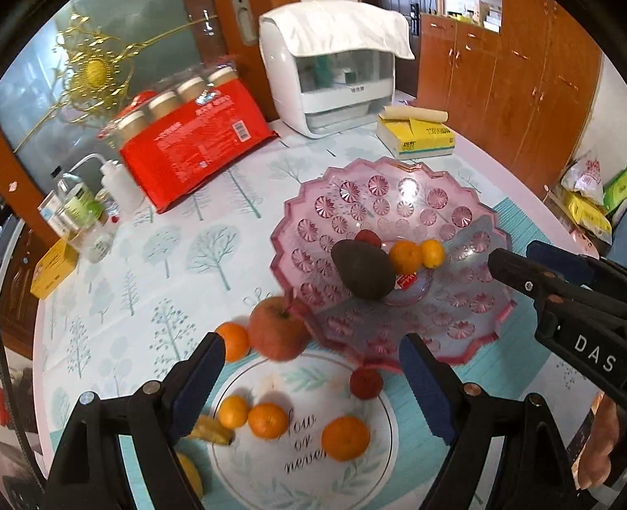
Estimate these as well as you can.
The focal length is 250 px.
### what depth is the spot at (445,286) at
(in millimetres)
274 mm

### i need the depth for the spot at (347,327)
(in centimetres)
22.5 cm

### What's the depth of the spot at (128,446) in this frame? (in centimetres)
19.0 cm

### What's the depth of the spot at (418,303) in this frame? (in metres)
0.272 m

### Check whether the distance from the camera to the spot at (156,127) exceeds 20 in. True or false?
false

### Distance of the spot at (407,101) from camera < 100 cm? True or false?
false

